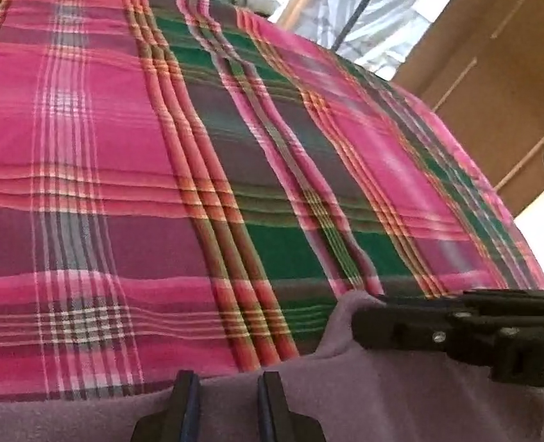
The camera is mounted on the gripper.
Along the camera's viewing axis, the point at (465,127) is 59.3 in out.
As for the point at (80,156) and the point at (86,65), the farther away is the point at (86,65).
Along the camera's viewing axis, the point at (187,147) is 8.4 in out.
